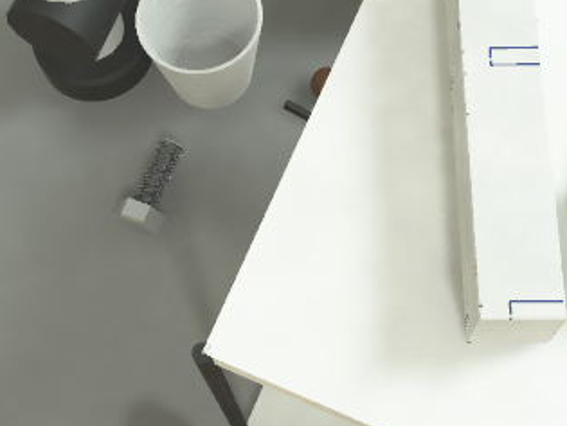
[INFO] range to the bolt seen at (150,191): 814 millimetres
[INFO] distance the spot at (512,376) to the spot at (515,186): 88 millimetres
[INFO] proximity winner the spot at (515,186) vs the spot at (312,83): The spot at (515,186)
[INFO] farther object (the spot at (512,376) | the spot at (207,8)): The spot at (207,8)
[INFO] closest to lens, the spot at (513,401) or the spot at (202,36): The spot at (513,401)
